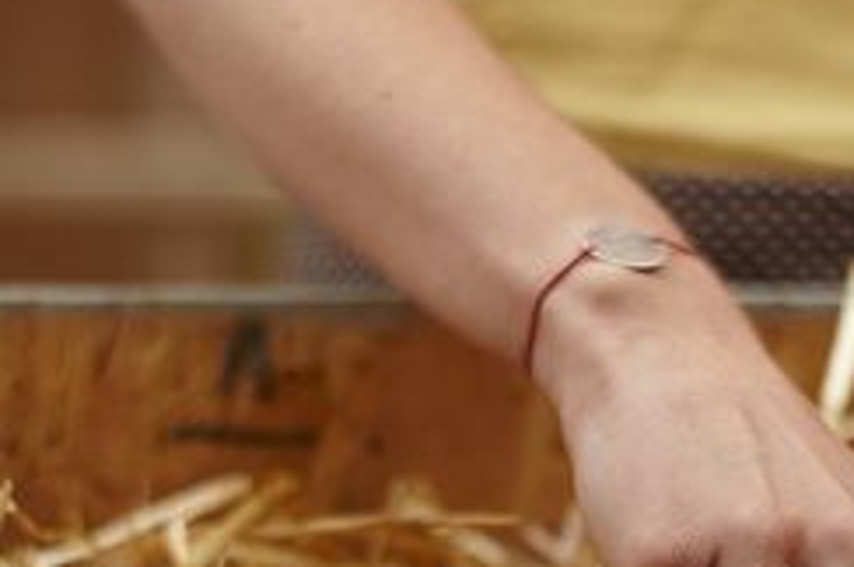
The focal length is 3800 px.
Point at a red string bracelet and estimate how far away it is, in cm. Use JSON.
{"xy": [610, 253], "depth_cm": 95.9}
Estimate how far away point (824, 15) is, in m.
1.169
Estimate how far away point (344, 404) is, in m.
1.148
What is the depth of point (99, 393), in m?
1.116
